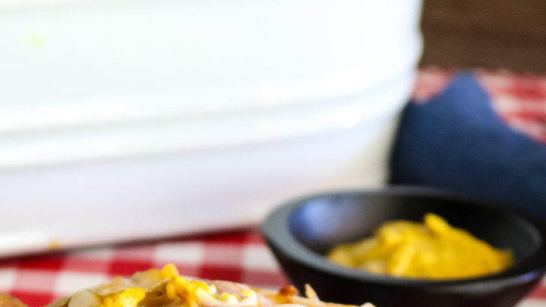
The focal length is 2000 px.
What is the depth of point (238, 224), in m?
0.609
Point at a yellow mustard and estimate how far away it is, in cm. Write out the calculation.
Pixel: (421, 251)
Opposite edges: (332, 251), (511, 255)
Size in pixels = √((511 - 332)² + (255 - 251)²) = 179 px
True size ≈ 4.8 cm
Depth = focal length × true size / size in pixels = 2000 × 4.8 / 179 = 53.6 cm
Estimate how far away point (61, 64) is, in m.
0.541
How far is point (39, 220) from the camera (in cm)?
57.8
